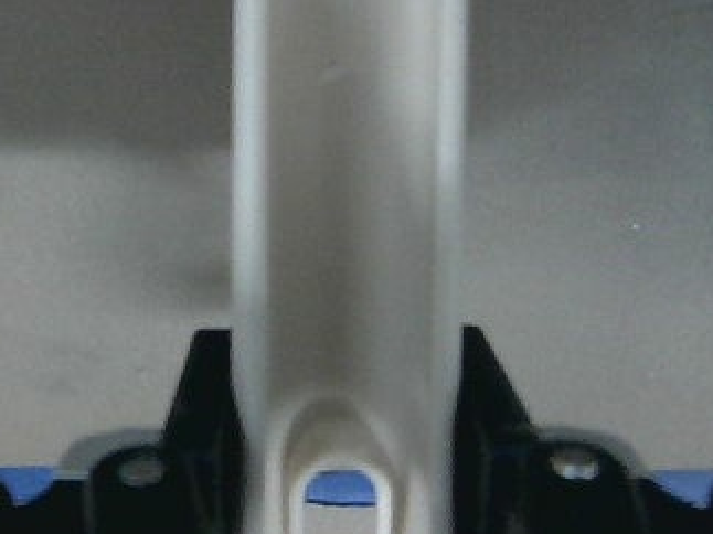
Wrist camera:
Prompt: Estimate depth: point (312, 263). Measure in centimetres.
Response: Depth: 14.8 centimetres.

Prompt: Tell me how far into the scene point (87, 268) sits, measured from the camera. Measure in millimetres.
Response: Its depth is about 220 millimetres.

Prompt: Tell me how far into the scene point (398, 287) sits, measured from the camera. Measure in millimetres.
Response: Its depth is about 148 millimetres.

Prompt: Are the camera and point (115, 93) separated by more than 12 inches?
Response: no

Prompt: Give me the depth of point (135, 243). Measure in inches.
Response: Roughly 8.6 inches.

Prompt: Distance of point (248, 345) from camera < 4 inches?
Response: no

